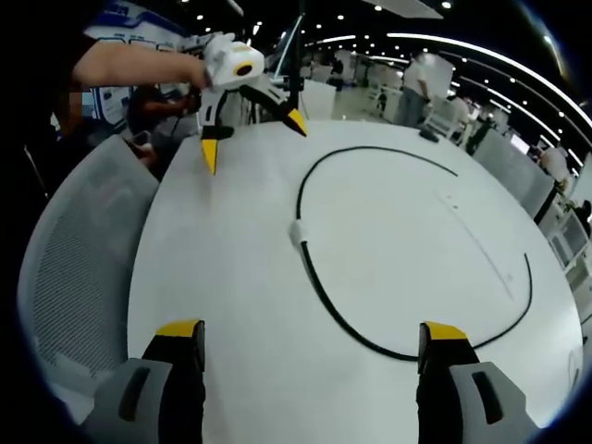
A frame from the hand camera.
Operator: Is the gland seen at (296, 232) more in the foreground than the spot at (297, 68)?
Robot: yep
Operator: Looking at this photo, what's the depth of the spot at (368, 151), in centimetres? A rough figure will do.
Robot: The depth of the spot at (368, 151) is 46 centimetres.
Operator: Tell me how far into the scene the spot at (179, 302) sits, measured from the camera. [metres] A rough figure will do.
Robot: The camera is separated from the spot at (179, 302) by 0.18 metres.
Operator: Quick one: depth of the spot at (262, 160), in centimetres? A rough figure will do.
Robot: In camera coordinates, the spot at (262, 160) has a depth of 39 centimetres.
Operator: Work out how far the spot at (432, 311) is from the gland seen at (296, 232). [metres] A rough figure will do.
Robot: The actual distance between the spot at (432, 311) and the gland seen at (296, 232) is close to 0.20 metres.
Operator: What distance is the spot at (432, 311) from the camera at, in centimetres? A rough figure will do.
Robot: The spot at (432, 311) appears at a camera distance of 19 centimetres.
